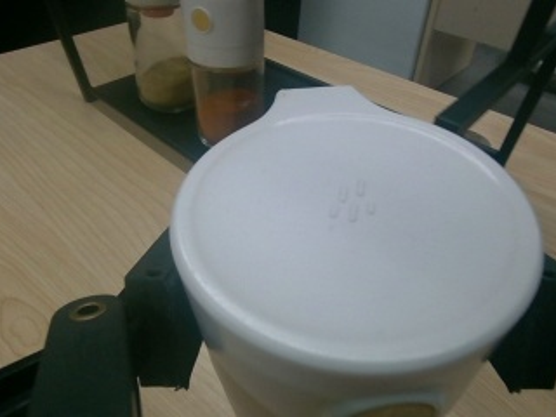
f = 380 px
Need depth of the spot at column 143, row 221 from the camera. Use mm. 299 mm
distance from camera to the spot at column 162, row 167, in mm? 350 mm
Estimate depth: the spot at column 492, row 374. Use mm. 210 mm
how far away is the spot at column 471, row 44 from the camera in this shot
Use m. 1.929 m
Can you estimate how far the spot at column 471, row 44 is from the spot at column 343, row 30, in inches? 30.3 in
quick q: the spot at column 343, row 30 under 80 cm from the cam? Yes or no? no
